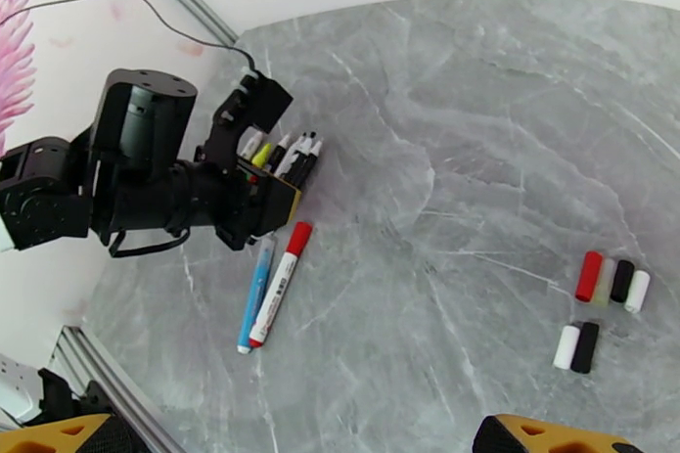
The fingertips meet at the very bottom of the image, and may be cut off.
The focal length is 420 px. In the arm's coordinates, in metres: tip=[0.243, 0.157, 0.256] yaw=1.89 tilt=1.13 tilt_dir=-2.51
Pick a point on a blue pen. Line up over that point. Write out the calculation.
Blue pen: at (259, 280)
Spot straight below the gripper: (477, 447)
Offset right in the picture ≈ -0.208 m
Offset up in the picture ≈ 0.203 m
Picture right, in the arm's axes = (cos(yaw), sin(yaw)) = (cos(1.89), sin(1.89)) = (-0.314, 0.949)
Picture up, in the arm's axes = (-sin(yaw), cos(yaw)) = (-0.949, -0.314)
Move = offset right × picture right + offset up × picture up = -0.208 × (-0.314, 0.949) + 0.203 × (-0.949, -0.314) = (-0.127, -0.261) m
Target = tip + move = (0.243, 0.157) + (-0.127, -0.261) = (0.116, -0.104) m
Length of the move = √((-0.127)² + (-0.261)²) = 0.290 m
Lined up already (within 0.02 m)? 0.290 ≥ 0.02, so no
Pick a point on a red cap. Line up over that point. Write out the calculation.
Red cap: at (300, 234)
Spot straight below the gripper: (477, 447)
Offset right in the picture ≈ -0.151 m
Offset up in the picture ≈ 0.242 m
Picture right, in the arm's axes = (cos(yaw), sin(yaw)) = (cos(1.89), sin(1.89)) = (-0.314, 0.949)
Picture up, in the arm's axes = (-sin(yaw), cos(yaw)) = (-0.949, -0.314)
Move = offset right × picture right + offset up × picture up = -0.151 × (-0.314, 0.949) + 0.242 × (-0.949, -0.314) = (-0.182, -0.219) m
Target = tip + move = (0.243, 0.157) + (-0.182, -0.219) = (0.061, -0.062) m
Length of the move = √((-0.182)² + (-0.219)²) = 0.285 m
Lined up already (within 0.02 m)? 0.285 ≥ 0.02, so no
